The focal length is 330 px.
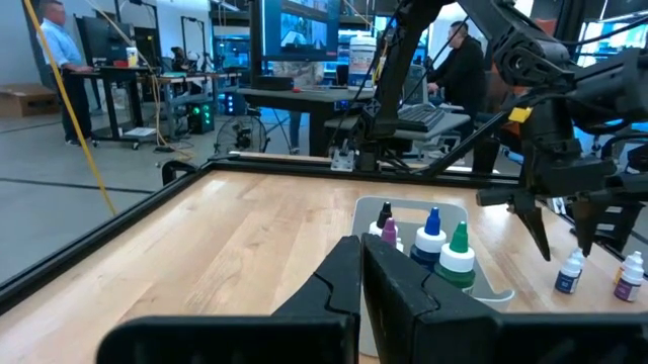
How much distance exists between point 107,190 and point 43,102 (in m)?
3.530

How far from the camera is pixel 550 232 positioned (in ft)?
1.789

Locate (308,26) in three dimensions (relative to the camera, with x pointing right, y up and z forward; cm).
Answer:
(-7.8, 68.1, 139.9)

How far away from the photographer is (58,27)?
129.49 inches

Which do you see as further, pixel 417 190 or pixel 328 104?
pixel 328 104

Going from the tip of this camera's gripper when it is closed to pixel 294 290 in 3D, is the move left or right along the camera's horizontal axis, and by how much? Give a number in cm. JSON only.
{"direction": "left", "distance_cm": 4.7}

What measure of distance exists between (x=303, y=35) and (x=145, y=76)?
2.894 metres

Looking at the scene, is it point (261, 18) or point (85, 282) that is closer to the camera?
point (85, 282)

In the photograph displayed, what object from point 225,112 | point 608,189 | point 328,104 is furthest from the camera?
point 225,112

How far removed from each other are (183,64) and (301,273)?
4536 mm

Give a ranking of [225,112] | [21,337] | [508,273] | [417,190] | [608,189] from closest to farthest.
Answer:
[21,337], [608,189], [508,273], [417,190], [225,112]

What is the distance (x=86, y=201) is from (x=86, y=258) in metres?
2.441

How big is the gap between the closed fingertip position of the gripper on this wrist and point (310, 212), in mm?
466

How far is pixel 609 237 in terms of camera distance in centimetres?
52.9

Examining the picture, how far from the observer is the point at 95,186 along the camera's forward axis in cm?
265.6

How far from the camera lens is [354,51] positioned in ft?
4.444

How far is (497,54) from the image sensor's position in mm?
418

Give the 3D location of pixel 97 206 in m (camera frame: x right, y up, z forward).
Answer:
(-1.618, -0.150, 2.299)

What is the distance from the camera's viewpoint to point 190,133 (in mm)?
4320

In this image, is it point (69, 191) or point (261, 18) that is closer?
point (261, 18)

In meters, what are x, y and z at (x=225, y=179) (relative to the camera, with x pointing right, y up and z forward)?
(-0.221, 0.013, 0.717)

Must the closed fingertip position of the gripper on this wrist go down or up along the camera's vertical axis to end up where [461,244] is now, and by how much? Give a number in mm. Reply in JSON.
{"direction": "down", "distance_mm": 31}

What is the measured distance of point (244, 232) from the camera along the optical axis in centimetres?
50.0

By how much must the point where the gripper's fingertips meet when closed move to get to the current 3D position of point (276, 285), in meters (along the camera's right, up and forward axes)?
(-0.068, -0.098, 0.274)

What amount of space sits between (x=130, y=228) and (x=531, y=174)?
22.00 inches

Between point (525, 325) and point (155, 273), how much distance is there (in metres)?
0.434

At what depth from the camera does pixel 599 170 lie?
1.112ft
